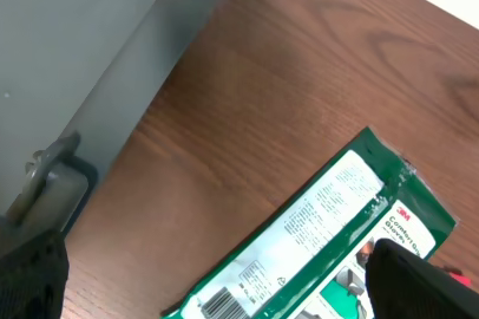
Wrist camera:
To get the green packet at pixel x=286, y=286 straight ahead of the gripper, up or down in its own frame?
down

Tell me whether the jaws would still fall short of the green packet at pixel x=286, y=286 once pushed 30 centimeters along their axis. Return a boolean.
false

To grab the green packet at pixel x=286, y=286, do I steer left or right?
right

